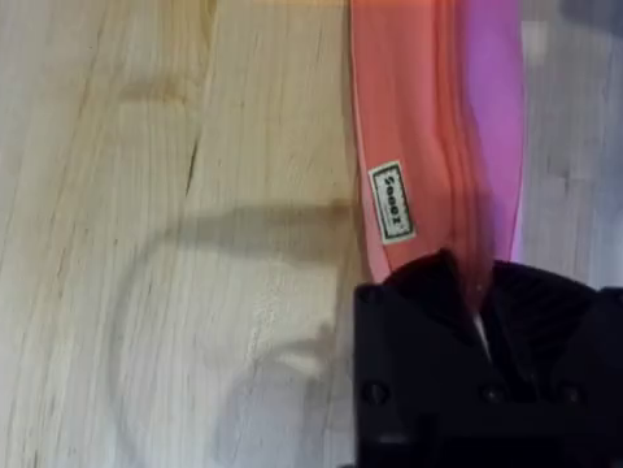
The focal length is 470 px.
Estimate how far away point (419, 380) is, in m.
0.111
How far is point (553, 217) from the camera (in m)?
0.266
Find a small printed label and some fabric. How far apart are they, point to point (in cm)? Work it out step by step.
Small printed label: at (387, 174), depth ≈ 22.4 cm
Fabric: at (436, 47), depth ≈ 19.4 cm
Offset in the image plane ≈ 5.2 cm
Depth offset = 22.4 − 19.4 = 3.0 cm
Straight-line distance = √(offset in the image plane² + depth offset²) = √(5.2² + 3.0²) = 6.0 cm
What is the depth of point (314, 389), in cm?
25.2
